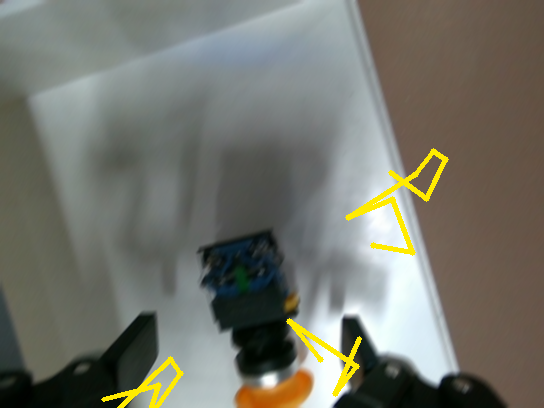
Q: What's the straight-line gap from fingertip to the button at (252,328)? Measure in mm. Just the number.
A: 8
